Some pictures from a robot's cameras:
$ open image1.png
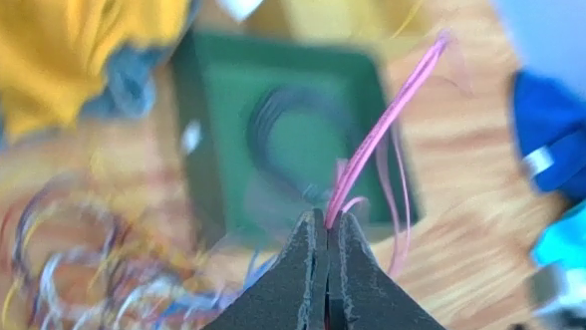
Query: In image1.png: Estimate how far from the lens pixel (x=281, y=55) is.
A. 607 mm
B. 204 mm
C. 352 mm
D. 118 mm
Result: A
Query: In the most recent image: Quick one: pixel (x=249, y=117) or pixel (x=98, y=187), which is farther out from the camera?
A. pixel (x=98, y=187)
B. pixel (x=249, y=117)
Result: B
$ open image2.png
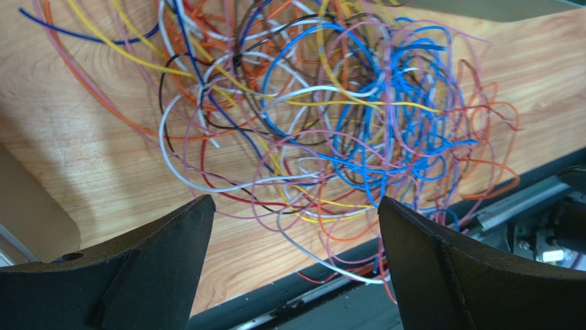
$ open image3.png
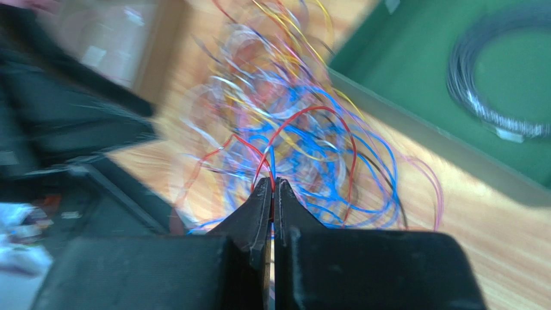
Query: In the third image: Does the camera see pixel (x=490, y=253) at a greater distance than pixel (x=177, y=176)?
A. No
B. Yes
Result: A
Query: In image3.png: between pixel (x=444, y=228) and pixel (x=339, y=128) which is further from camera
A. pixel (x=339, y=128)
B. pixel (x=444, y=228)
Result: A
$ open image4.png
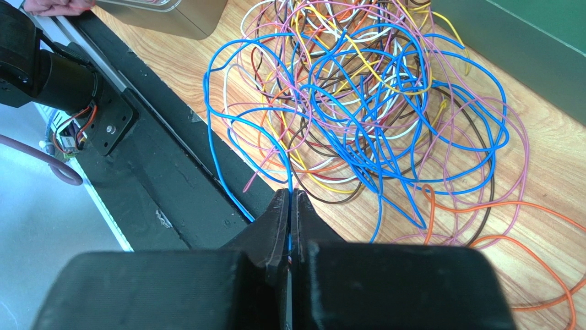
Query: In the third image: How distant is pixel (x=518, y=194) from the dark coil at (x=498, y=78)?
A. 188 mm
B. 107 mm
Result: B
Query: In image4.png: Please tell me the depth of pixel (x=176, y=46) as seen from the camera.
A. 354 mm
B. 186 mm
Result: A
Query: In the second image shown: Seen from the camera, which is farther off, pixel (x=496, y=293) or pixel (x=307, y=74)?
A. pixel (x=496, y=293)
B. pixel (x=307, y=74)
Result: B
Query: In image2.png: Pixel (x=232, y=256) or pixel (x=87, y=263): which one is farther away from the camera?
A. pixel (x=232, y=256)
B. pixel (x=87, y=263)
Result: A
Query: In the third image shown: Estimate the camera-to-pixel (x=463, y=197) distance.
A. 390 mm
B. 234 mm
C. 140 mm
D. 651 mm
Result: B
